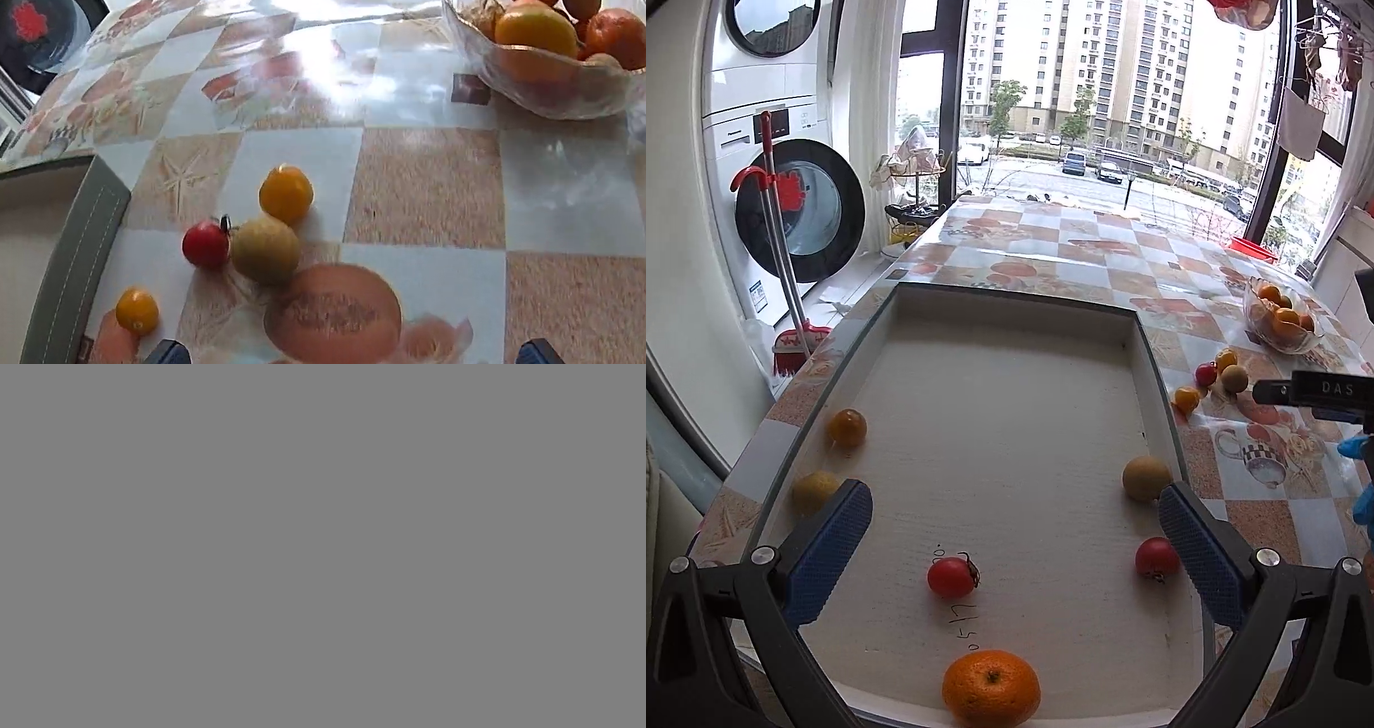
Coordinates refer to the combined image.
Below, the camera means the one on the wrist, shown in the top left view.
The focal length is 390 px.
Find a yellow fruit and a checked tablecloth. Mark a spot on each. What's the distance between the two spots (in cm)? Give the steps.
Yellow fruit: at (286, 194), depth ≈ 15.5 cm
Checked tablecloth: at (425, 193), depth ≈ 16.4 cm
Difference across the image ≈ 5.8 cm
Depth difference = 16.4 − 15.5 = 0.9 cm
Total distance = √(difference across the image² + depth difference²) = √(5.8² + 0.9²) = 5.9 cm
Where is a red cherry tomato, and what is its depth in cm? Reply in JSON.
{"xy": [205, 246], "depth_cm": 15.4}
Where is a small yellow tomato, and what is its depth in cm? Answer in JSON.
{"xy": [138, 310], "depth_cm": 14.7}
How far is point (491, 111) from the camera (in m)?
0.180
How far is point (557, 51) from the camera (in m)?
0.134
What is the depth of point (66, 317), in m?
0.149
